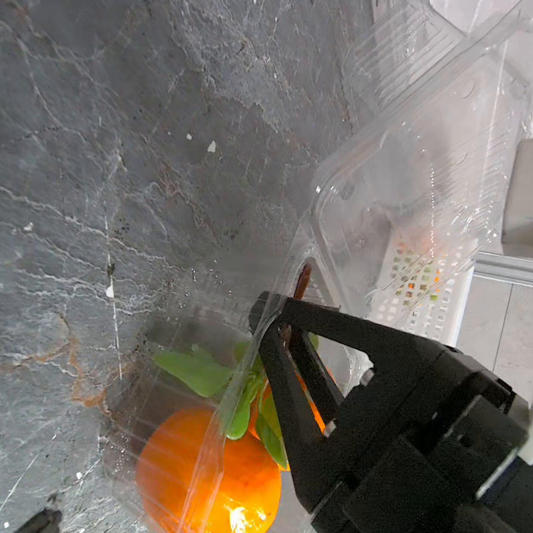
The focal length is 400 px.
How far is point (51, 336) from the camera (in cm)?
13.1
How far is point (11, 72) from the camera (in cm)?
10.5
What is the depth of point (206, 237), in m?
0.19
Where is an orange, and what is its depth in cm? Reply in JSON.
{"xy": [248, 492], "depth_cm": 16.7}
